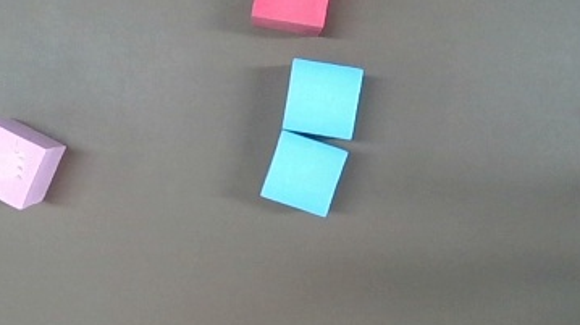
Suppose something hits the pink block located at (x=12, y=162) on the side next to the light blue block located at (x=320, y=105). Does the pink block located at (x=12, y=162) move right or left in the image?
left
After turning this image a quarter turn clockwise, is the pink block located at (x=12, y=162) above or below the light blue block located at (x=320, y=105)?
above
